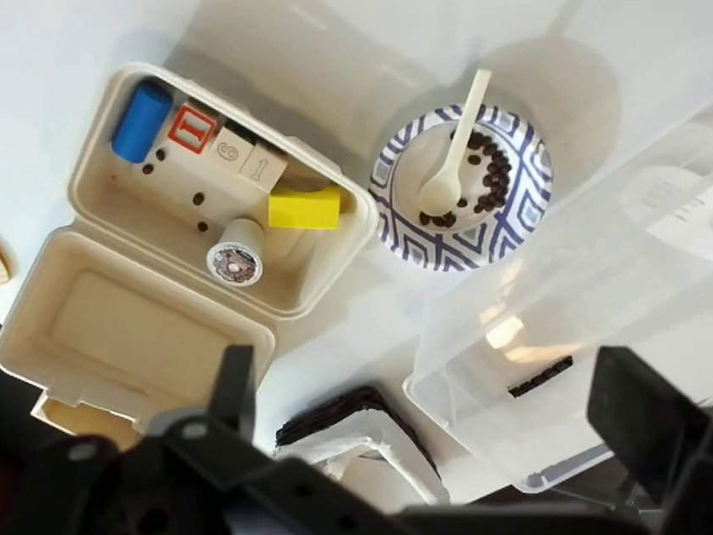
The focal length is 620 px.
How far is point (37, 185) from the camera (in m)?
0.573
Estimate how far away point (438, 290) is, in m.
0.614
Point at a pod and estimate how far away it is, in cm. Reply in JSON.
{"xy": [238, 255], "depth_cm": 54.3}
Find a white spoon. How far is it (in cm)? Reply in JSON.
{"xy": [456, 158], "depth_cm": 50.8}
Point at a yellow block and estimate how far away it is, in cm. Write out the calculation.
Position in the image: (305, 209)
Edge pixels: (267, 205), (340, 208)
Apparent span = sqrt((340 - 267)^2 + (208 - 205)^2) = 73 px
True span: about 6.2 cm
Depth = focal length * true span / apparent span = 620 * 6.2 / 73 = 52.7 cm
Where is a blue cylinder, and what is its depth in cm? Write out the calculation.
Position in the image: (141, 122)
Edge pixels: (122, 159), (158, 86)
Apparent span = sqrt((158 - 122)^2 + (159 - 86)^2) = 81 px
True span: about 6.7 cm
Depth = focal length * true span / apparent span = 620 * 6.7 / 81 = 51.3 cm
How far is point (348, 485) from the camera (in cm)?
74.9
